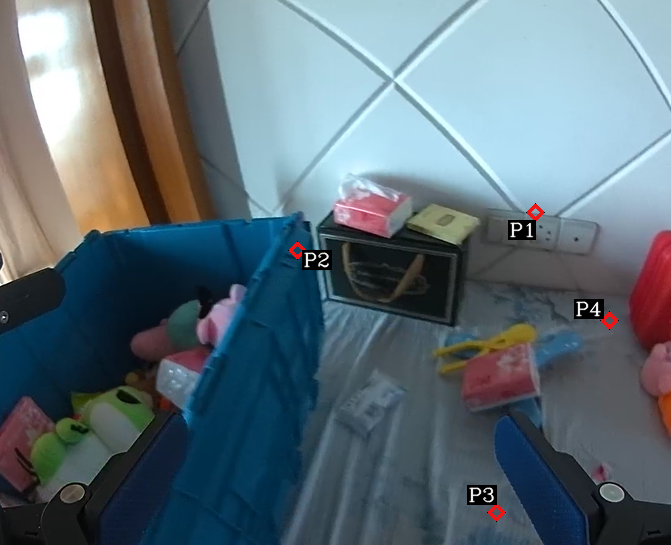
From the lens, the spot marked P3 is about 0.40 meters away.
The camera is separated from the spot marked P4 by 0.65 meters.
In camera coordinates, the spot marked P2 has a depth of 0.44 meters.
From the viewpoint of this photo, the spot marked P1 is 0.68 meters away.
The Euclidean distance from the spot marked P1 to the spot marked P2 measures 0.52 meters.
